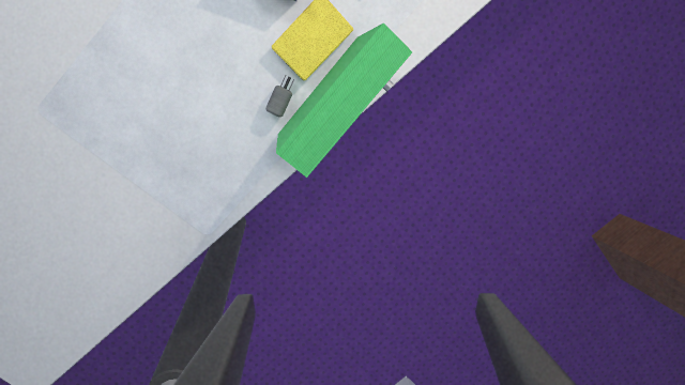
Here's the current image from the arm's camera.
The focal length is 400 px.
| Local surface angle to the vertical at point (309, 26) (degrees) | 90 |
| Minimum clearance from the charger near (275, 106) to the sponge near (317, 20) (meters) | 0.008 |
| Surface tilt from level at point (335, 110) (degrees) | 0 |
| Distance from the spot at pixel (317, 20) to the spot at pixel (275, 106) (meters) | 0.129 |
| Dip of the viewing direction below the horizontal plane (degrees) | 72 |
